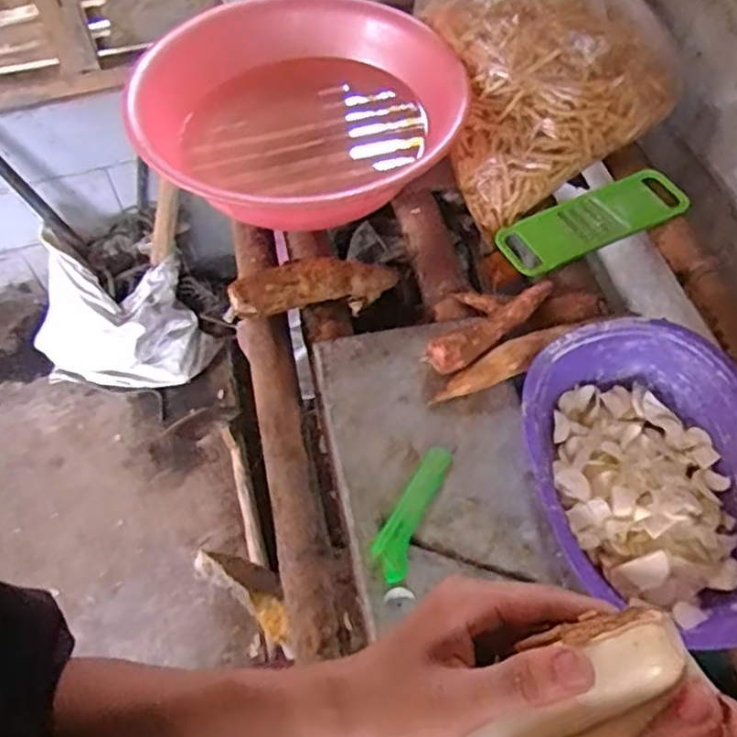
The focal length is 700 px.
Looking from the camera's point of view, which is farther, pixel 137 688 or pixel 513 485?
pixel 513 485

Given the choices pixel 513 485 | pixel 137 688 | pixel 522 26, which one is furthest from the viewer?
pixel 522 26

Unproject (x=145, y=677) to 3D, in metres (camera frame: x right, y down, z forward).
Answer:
(-0.125, 0.173, 0.401)

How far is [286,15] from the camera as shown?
92.8 cm

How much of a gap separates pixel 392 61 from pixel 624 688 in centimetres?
85.8

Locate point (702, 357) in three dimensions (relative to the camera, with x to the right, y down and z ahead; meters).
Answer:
(0.331, -0.012, 0.699)

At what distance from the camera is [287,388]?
0.751 metres

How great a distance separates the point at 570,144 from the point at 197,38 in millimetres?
510

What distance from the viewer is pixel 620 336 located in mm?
728

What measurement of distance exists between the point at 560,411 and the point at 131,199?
1355 millimetres

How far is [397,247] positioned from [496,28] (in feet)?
1.586

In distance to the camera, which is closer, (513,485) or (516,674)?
(516,674)

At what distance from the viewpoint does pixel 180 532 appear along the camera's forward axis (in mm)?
1602

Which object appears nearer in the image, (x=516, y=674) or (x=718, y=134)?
(x=516, y=674)

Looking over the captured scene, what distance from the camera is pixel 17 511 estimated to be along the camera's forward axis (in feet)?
5.384

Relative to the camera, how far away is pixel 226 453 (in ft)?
5.389

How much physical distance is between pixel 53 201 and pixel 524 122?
1274mm

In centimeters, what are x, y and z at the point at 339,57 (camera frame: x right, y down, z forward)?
(-4.0, -43.6, 95.3)

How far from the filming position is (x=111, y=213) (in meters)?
1.741

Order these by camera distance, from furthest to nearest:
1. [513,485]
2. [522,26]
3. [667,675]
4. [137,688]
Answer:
[522,26], [513,485], [137,688], [667,675]

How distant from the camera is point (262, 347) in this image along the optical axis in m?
0.779

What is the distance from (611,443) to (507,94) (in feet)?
1.416

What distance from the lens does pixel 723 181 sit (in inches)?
37.48
